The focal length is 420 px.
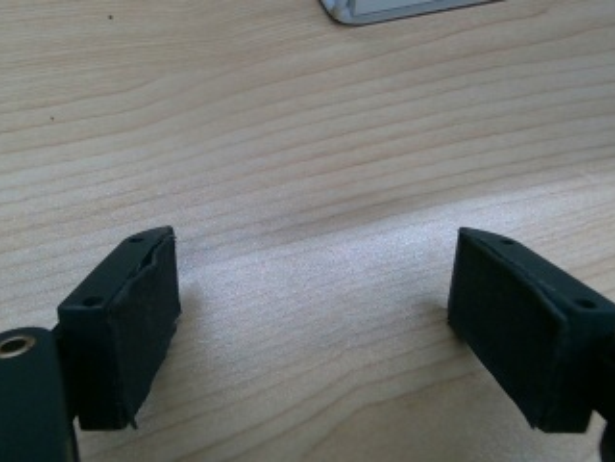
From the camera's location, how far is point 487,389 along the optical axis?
0.329 ft

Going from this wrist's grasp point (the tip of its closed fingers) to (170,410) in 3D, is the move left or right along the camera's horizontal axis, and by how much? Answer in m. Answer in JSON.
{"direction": "left", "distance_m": 0.031}

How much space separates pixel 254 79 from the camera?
147 millimetres

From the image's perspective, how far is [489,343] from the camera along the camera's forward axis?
0.082m

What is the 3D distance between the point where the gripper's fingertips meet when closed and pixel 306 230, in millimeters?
9

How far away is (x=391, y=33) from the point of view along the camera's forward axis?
16.4 cm

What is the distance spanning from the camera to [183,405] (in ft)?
0.304

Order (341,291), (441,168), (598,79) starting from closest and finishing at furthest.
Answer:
1. (341,291)
2. (441,168)
3. (598,79)

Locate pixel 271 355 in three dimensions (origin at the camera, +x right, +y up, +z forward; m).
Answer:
(-0.009, -0.030, 0.100)

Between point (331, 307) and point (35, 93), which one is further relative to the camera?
point (35, 93)

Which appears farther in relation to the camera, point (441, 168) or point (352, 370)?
point (441, 168)

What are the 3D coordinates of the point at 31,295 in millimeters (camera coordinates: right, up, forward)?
(-72, -17, 102)

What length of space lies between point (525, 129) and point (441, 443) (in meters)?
0.103

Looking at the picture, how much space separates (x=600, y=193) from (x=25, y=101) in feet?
0.614

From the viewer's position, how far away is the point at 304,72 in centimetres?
15.0

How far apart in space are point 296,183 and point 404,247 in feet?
0.118

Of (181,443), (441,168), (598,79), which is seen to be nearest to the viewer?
(181,443)

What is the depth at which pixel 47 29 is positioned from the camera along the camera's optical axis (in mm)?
154

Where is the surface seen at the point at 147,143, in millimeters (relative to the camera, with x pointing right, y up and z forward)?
(-51, 28, 130)

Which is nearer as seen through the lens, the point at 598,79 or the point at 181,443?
the point at 181,443

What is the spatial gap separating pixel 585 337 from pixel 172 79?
5.43 inches

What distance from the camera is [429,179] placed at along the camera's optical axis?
0.426ft

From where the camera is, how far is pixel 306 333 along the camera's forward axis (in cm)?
10.3

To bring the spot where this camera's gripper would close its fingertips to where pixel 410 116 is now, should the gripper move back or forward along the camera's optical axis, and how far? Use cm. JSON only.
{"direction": "forward", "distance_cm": 2.9}

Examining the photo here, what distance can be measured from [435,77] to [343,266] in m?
0.083

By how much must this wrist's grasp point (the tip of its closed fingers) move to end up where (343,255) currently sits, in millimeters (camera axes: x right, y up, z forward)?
(9, 1, 1)

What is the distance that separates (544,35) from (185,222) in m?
0.154
